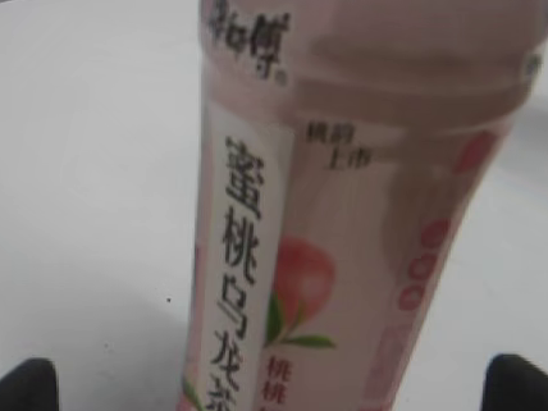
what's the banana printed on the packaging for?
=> it's not a banana, it's a peach
So how far is pixel (160, 135) from the bottle at (347, 225)?
=> roughly 28.4 cm
Compare the depth of pixel (302, 5) and pixel (115, 199); which is closer to the camera?
=> pixel (302, 5)
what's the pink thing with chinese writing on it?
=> a bottle of peach oolong tea
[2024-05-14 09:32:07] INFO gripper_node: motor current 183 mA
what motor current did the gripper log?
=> 183 mA
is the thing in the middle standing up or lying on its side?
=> standing up
